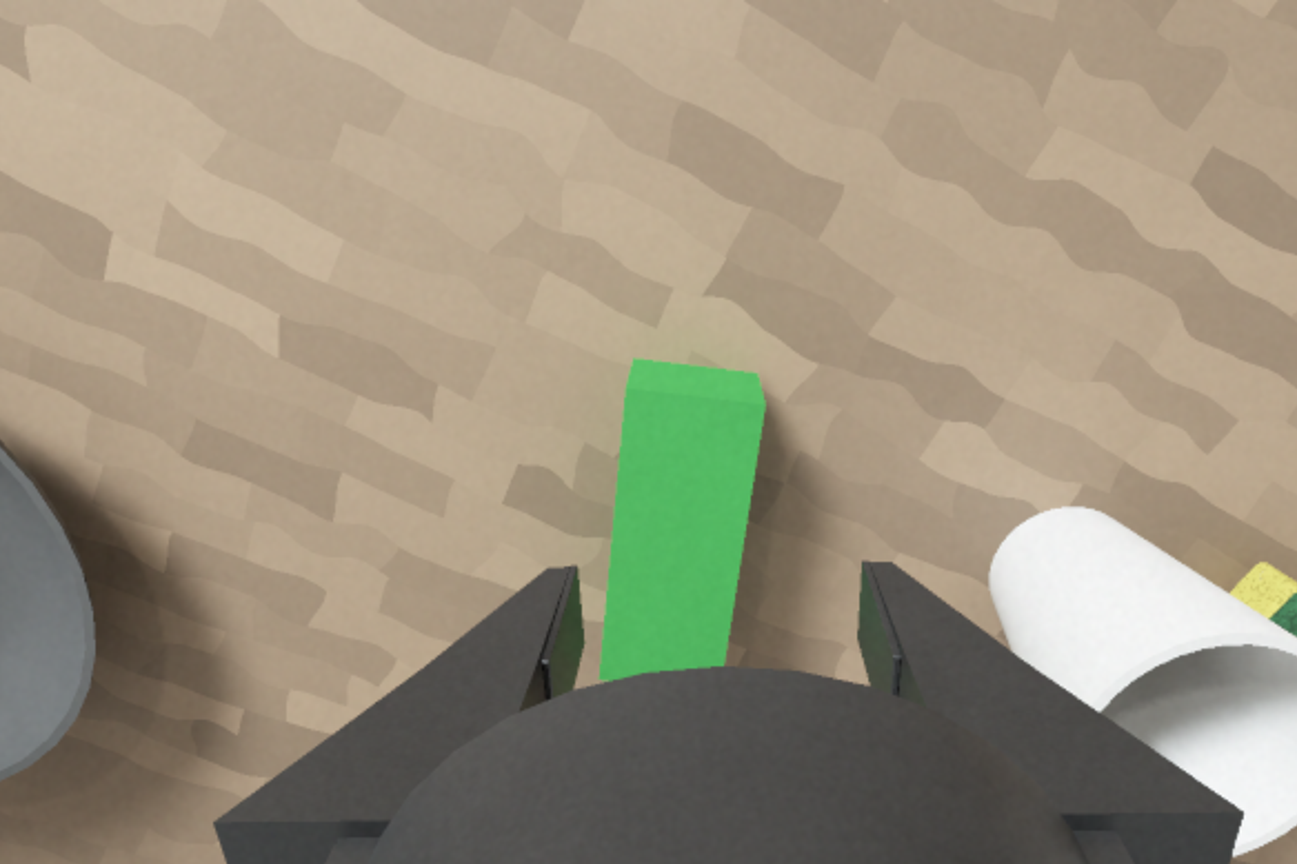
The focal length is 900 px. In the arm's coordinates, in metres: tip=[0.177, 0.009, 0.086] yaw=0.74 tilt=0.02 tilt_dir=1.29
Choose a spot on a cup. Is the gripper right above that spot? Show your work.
Cup: at (1191, 705)
Where the gripper would land: (712, 450)
Offset right in the picture ≈ 0.134 m
Offset up in the picture ≈ -0.074 m
Picture right, in the arm's axes = (cos(yaw), sin(yaw)) = (cos(0.74), sin(0.74)) = (0.738, 0.674)
Picture up, in the arm's axes = (-sin(yaw), cos(yaw)) = (-0.674, 0.738)
Move = offset right × picture right + offset up × picture up = 0.134 × (0.738, 0.674) + (-0.074) × (-0.674, 0.738) = (0.149, 0.036) m
New position = tip + move = (0.177, 0.009) + (0.149, 0.036) = (0.326, 0.045) m
Distance to move = √(0.149² + 0.036²) = 0.153 m
Lined up (within 0.02 m)? 0.153 ≥ 0.02, so no
